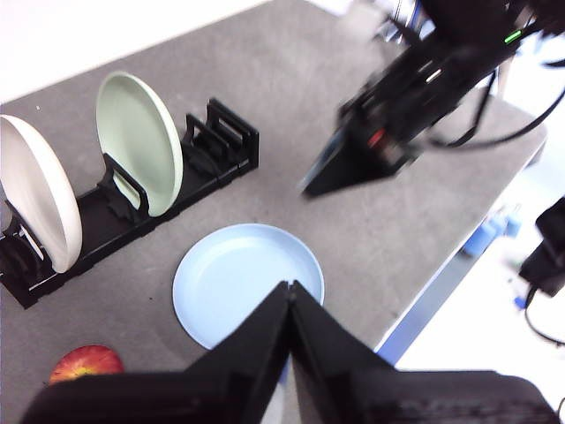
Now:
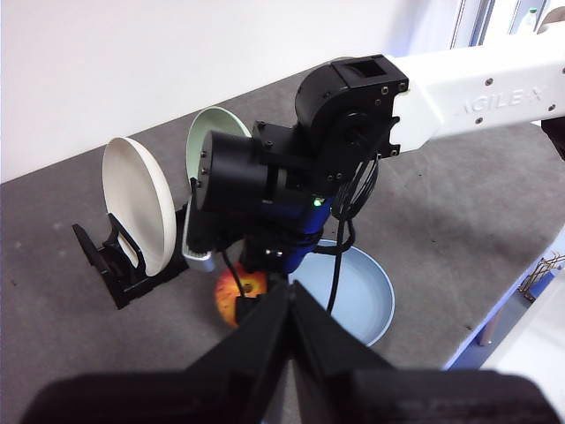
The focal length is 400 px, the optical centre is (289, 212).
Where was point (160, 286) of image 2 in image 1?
[71, 281]
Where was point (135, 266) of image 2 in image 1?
[41, 258]
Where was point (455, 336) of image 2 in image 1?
[382, 323]
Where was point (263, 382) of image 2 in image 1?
on the gripper
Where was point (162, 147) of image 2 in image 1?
[75, 108]
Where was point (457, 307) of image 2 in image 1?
[385, 293]
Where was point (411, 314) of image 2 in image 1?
[340, 303]
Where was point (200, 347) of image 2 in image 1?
[118, 349]
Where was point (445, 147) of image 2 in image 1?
hidden
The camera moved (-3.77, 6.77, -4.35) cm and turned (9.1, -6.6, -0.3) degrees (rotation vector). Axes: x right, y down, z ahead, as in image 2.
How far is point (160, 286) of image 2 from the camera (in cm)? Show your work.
Same point in image 1: (71, 281)
Lens distortion: small
Corrected for the turn = (71, 281) rotated by (-9.1, 6.6, 0.3) degrees = (120, 342)
Shift in y = 342 - 286 = 56 px
Pixels from centre = 342 - 212 = 130 px
Depth = (focal length × move down - pixels from centre × move ahead) / shift = (400 × 6.77 - 130 × (-4.35)) / 56 = (2708 - (-565.5)) / 56 = 3273.5 / 56 = 58.5 cm
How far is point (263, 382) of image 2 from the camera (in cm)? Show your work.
Same point in image 1: it moves with the camera, so can't triangulate
Estimated depth ≈ 8.1 cm
